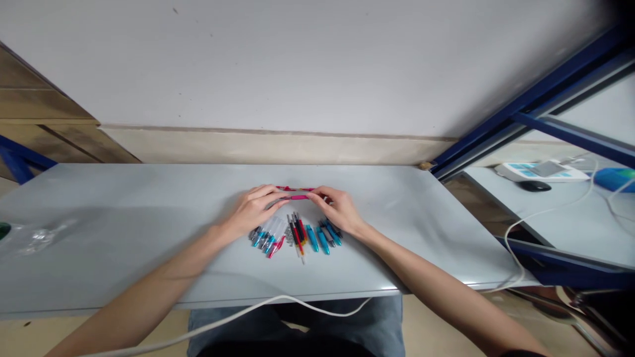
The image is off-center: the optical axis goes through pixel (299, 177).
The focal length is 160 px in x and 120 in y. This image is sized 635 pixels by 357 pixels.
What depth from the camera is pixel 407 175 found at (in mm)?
470

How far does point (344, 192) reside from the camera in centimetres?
29.6

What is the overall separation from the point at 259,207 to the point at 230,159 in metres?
0.256

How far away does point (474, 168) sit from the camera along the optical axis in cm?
56.6

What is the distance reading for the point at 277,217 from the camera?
1.144 ft

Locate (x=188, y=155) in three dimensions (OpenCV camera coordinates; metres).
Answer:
(-0.307, -0.081, 0.437)

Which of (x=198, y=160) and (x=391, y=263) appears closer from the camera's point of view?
(x=391, y=263)

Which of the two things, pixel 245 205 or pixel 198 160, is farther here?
pixel 198 160

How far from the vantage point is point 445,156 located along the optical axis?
1.515 feet

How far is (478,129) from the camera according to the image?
15.35 inches

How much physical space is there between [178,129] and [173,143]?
5.7 cm

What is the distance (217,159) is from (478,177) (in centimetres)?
87.7

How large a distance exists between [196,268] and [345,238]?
26.6 centimetres

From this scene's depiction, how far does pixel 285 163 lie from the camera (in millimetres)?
475

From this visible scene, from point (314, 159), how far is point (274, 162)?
11.8 cm

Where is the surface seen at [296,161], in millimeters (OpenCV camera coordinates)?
(-9, -64, 473)

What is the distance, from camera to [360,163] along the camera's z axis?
1.620 ft

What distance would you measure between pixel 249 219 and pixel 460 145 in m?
0.587

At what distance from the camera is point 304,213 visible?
14.14 inches

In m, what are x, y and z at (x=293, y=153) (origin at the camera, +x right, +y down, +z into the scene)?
(-0.017, -0.091, 0.449)
